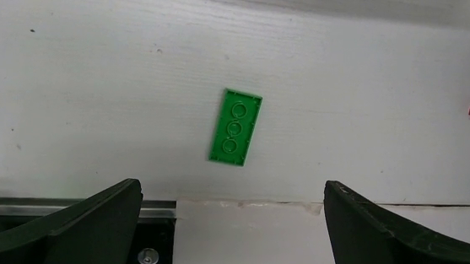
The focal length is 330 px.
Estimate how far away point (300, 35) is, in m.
0.279
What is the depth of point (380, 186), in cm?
34.2
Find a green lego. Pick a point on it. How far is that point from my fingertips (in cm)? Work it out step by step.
Where the fingertips would meet: pixel (230, 187), depth ≈ 14.9 cm
Green lego: pixel (240, 108), depth ≈ 28.5 cm
Forward = object depth − fingertip depth = 28.5 − 14.9 = 13.6 cm
Right of the fingertips ≈ 0.4 cm
Down from the fingertips ≈ -5.2 cm
Straight-line distance = √(forward² + right² + down²) = √(13.6² + 0.4² + (-5.2)²) = 14.6 cm
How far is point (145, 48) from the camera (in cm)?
26.3
